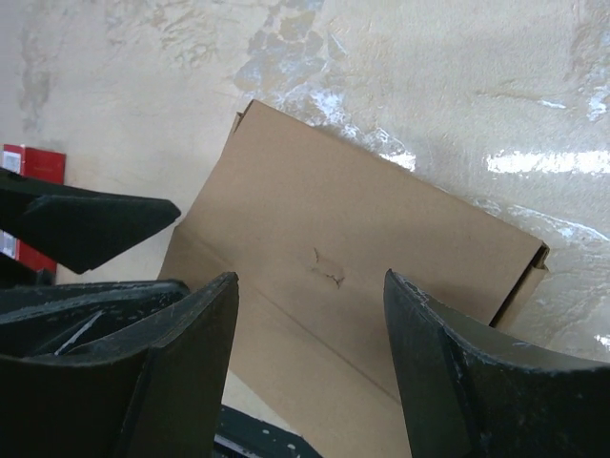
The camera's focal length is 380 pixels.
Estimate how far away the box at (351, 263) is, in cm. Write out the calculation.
True span ≈ 13.6 cm
Opposite edges: (272, 407), (404, 170)
Span in the image = sqrt((404 - 272)^2 + (407 - 170)^2) = 271 px
Depth = focal length * true span / span in the image = 380 * 13.6 / 271 = 19.1 cm
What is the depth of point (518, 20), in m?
0.20
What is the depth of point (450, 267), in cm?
15.9
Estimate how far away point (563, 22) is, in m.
0.19
